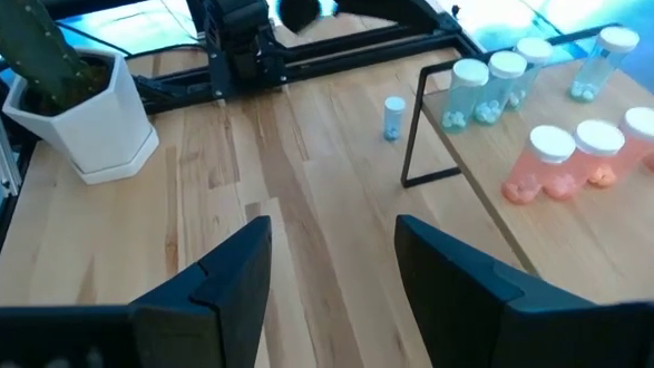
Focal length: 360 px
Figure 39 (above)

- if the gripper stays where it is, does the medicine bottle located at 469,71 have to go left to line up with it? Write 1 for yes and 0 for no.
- 1
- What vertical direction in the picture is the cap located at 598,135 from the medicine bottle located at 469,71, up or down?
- Down
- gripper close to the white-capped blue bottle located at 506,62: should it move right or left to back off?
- Left
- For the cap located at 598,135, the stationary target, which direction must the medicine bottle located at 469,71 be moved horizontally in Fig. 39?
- Right
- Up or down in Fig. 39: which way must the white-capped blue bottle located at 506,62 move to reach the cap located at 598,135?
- Down
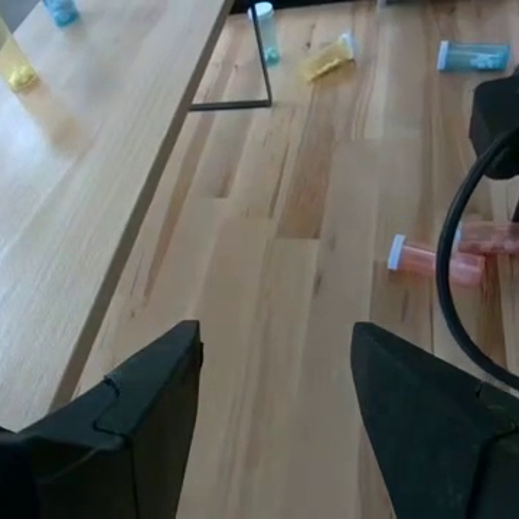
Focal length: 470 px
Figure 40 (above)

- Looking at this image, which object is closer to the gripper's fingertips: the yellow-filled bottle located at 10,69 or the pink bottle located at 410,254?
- The pink bottle
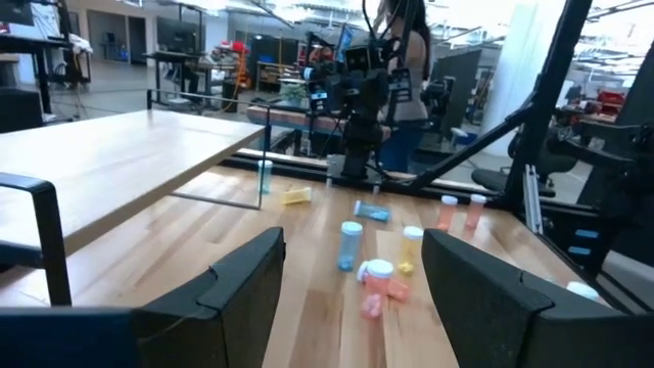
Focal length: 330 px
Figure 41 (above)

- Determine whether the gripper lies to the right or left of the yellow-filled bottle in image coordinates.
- Left
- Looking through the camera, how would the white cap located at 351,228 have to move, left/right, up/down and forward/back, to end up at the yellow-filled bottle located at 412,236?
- Right 0.080 meters, down 0.012 meters, forward 0.008 meters
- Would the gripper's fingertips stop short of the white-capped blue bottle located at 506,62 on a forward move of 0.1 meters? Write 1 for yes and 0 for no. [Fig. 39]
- 1
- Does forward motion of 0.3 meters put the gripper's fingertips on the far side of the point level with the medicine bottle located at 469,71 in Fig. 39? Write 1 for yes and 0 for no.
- 1
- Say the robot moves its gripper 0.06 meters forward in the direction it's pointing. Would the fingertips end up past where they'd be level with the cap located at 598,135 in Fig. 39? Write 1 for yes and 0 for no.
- 0
